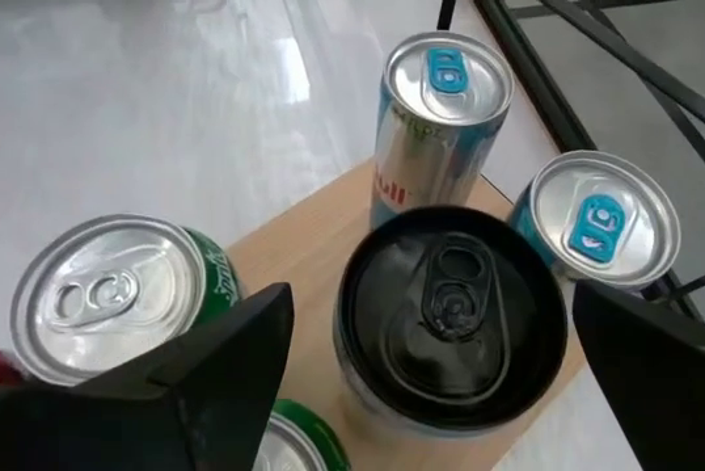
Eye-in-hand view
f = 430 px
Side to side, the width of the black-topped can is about 6 cm.
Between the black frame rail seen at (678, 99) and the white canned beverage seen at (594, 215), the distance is 8 cm.
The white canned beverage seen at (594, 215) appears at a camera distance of 15 cm.
